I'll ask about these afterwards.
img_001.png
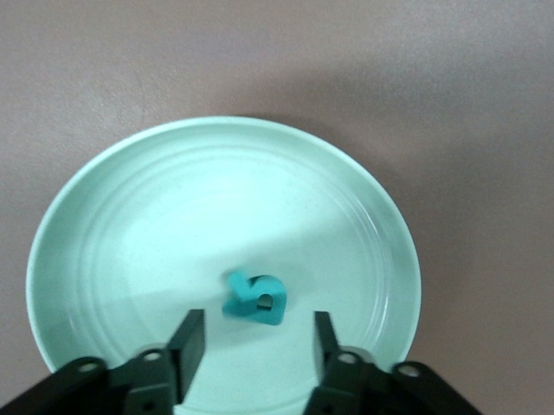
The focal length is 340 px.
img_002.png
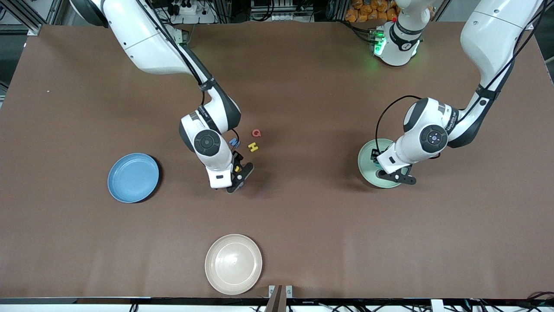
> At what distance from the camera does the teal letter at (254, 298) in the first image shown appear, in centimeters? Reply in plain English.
The distance between the lens and the teal letter at (254, 298) in the first image shown is 18.5 cm.
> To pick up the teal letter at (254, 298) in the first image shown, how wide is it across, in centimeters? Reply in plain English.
To fit around the teal letter at (254, 298) in the first image shown, the fingers should spread 3.4 cm.
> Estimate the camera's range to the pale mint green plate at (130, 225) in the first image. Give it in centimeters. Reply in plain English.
The pale mint green plate at (130, 225) in the first image sits 18.0 cm from the camera.
